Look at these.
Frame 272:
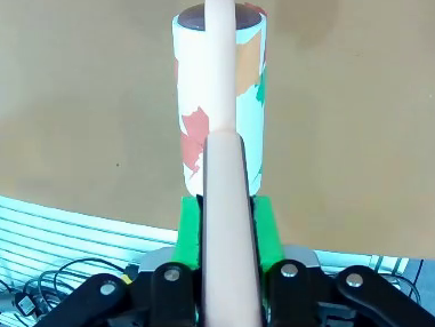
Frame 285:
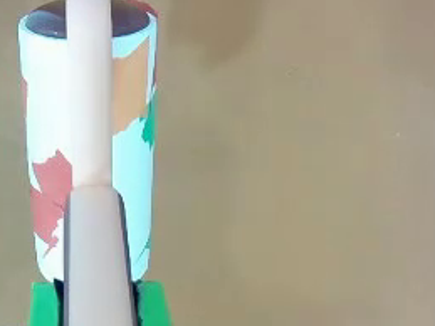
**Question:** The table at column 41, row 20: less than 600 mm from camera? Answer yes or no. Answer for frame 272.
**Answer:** Yes.

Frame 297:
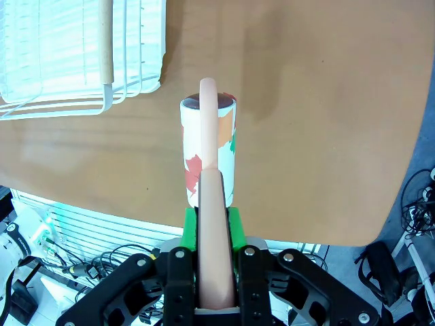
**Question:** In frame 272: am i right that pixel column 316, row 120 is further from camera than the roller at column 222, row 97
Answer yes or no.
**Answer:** Yes.

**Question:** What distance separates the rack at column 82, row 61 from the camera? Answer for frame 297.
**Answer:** About 346 mm.

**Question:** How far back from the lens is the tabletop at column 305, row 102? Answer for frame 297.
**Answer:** About 325 mm.

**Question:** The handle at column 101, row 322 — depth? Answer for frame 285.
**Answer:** About 120 mm.

